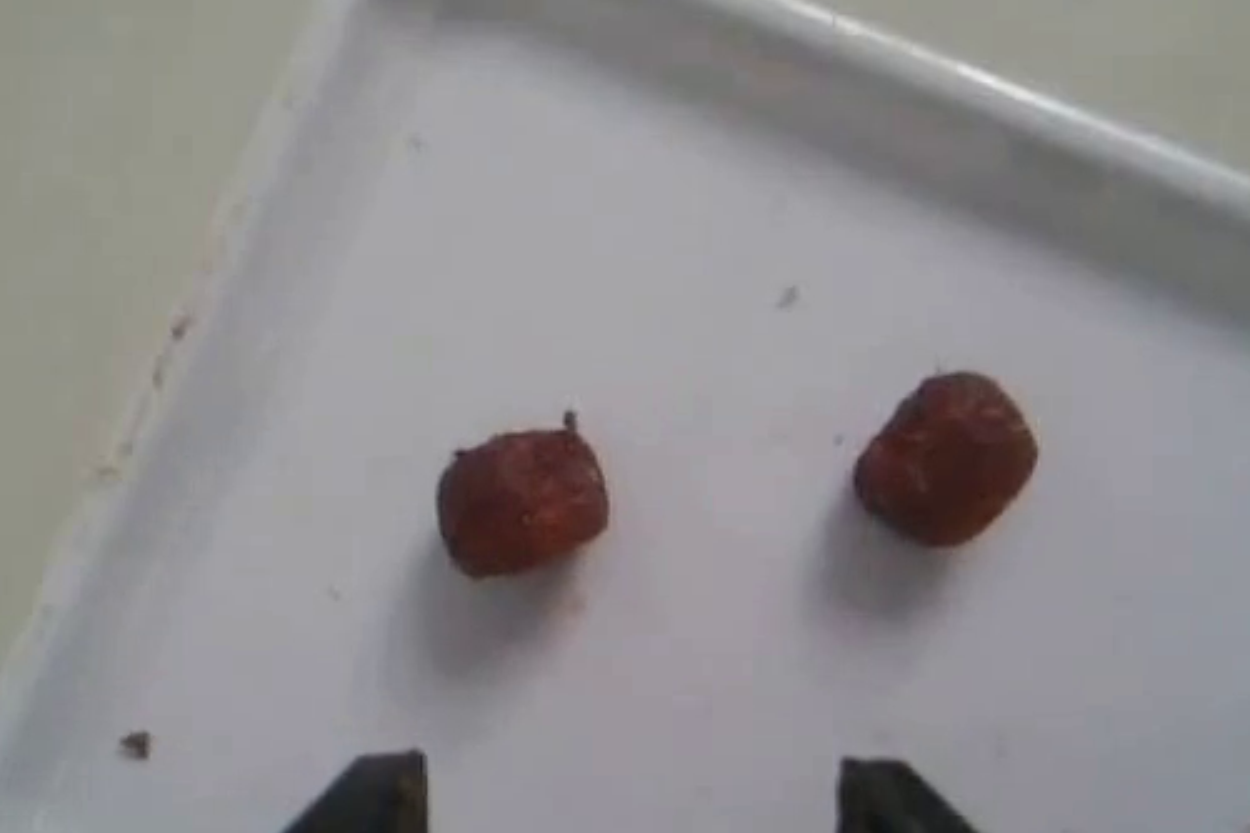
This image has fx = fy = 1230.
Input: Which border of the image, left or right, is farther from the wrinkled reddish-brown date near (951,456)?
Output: left
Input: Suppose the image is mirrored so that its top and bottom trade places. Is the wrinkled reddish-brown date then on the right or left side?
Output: right
